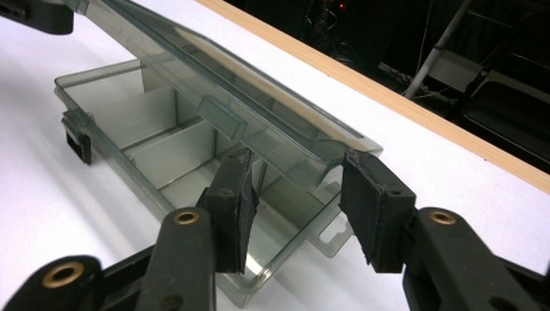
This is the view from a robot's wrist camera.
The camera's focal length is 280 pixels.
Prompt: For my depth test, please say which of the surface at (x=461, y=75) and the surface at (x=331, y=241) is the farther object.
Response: surface at (x=461, y=75)

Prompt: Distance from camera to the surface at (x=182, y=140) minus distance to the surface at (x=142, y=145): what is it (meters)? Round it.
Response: -0.04

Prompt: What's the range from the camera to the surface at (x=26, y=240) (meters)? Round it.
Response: 0.16

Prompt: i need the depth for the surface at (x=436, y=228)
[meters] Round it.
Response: 0.06

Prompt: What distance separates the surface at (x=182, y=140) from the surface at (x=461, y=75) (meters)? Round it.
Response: 1.60

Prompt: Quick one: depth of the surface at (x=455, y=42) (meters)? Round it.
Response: 1.65

